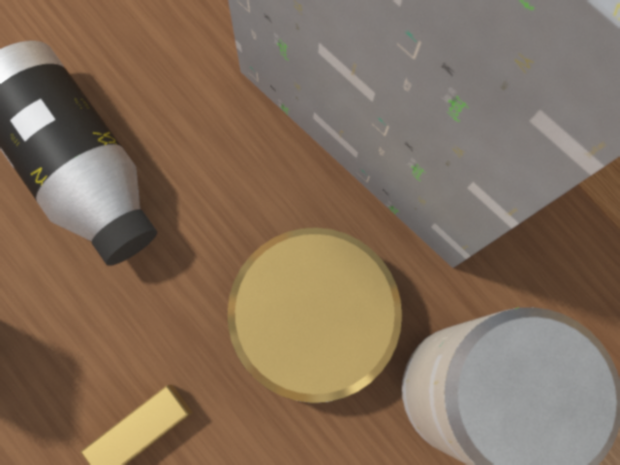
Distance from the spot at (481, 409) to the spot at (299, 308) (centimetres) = 12
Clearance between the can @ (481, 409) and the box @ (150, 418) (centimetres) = 11
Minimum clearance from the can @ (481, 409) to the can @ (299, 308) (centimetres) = 1
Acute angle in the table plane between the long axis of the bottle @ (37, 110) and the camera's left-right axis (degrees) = 54
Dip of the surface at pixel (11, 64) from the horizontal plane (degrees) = 12
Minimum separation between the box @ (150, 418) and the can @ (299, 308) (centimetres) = 4
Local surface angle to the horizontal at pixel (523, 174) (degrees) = 90
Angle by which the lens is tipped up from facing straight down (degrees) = 11
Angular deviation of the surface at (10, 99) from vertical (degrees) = 79
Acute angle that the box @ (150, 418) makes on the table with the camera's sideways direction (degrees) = 38
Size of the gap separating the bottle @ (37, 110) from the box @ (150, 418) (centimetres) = 7
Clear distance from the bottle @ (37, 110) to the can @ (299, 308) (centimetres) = 5
